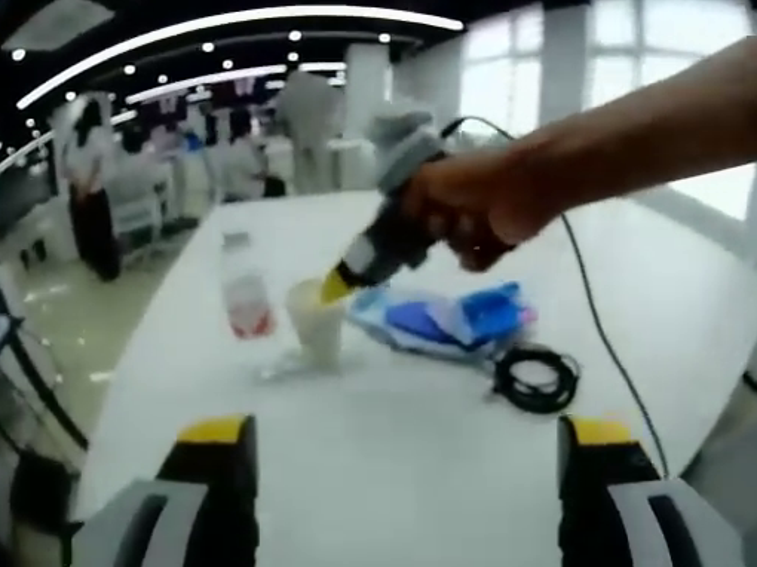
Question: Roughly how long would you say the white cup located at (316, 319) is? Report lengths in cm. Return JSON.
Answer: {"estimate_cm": 10.6}

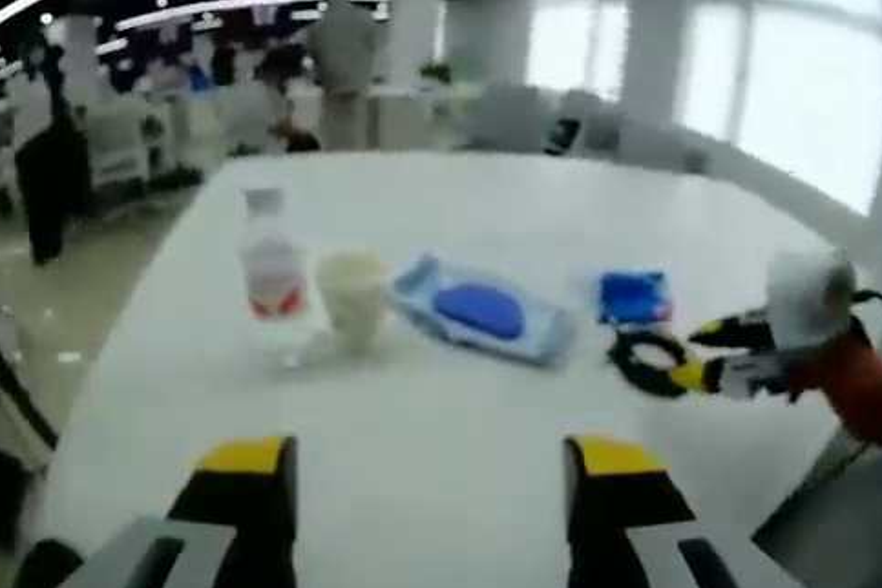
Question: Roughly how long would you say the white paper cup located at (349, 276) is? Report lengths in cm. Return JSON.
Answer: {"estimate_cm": 9.4}

